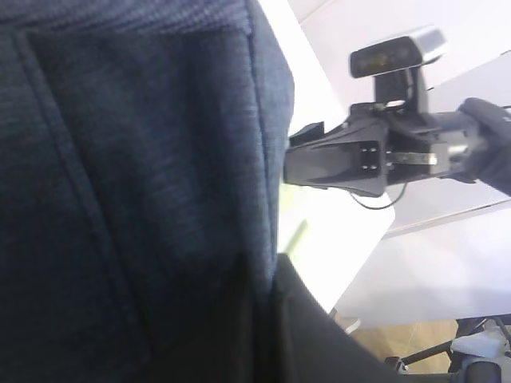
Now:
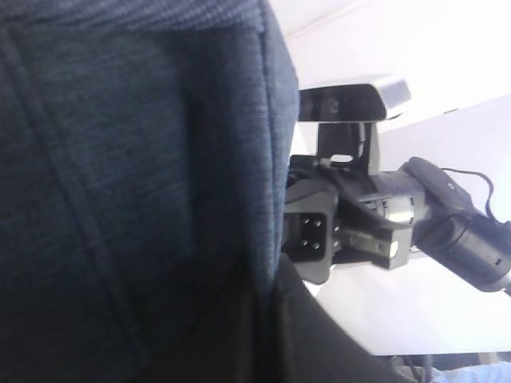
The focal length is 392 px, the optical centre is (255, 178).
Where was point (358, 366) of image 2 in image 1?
on the gripper
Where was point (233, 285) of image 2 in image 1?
on the gripper
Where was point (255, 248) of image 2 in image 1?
moved
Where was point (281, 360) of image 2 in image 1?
on the gripper
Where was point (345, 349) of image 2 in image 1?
on the gripper
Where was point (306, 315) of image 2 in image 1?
on the gripper
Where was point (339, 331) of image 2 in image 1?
on the gripper
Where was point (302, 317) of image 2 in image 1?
on the gripper
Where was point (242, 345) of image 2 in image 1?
on the gripper
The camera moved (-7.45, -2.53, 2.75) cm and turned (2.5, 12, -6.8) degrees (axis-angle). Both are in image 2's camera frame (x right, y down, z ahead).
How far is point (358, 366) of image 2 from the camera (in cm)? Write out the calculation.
Match in image 1: it moves with the camera, so can't triangulate
Depth by eye ≈ 6.5 cm
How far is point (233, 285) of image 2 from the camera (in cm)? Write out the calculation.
Match in image 1: it moves with the camera, so can't triangulate
Depth by eye ≈ 9.6 cm
